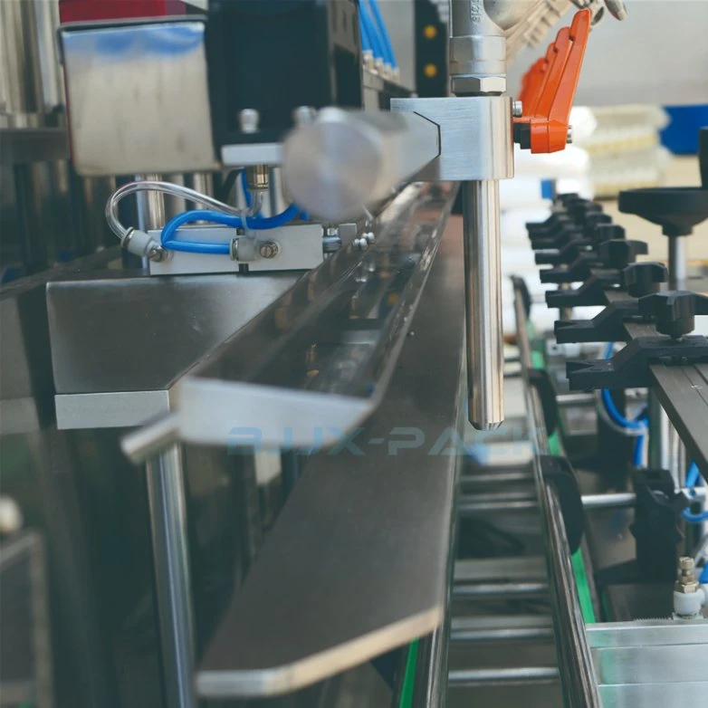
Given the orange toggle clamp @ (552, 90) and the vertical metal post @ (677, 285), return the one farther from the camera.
vertical metal post
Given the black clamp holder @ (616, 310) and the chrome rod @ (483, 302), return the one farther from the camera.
black clamp holder
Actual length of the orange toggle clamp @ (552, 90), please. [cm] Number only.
8.6
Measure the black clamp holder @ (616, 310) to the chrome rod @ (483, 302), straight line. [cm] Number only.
21.7
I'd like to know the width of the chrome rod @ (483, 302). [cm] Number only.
1.7
